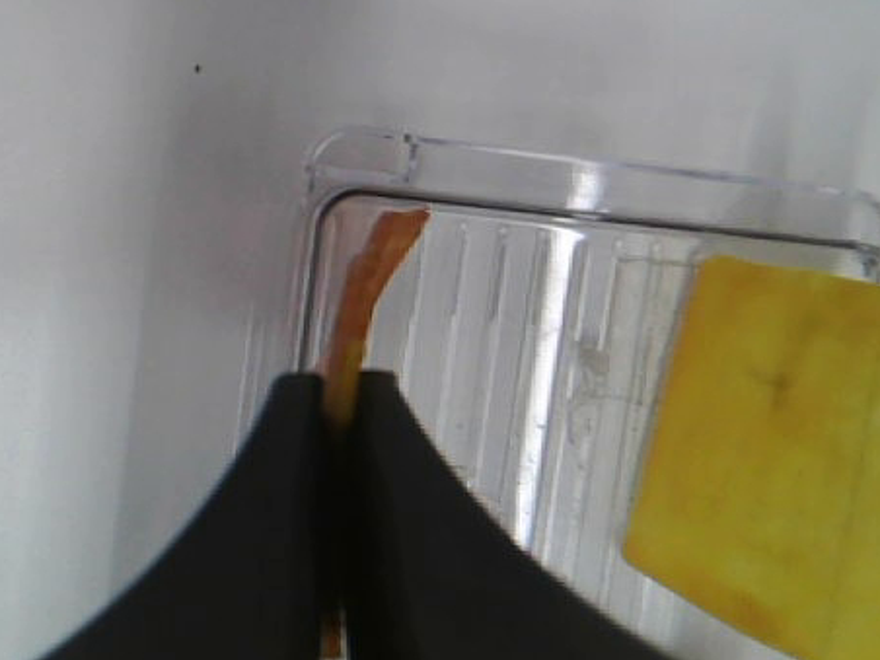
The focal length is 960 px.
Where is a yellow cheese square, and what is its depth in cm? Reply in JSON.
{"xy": [795, 495], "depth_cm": 22.2}
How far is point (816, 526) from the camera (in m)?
0.218
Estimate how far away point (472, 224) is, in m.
0.244
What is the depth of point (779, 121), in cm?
26.1
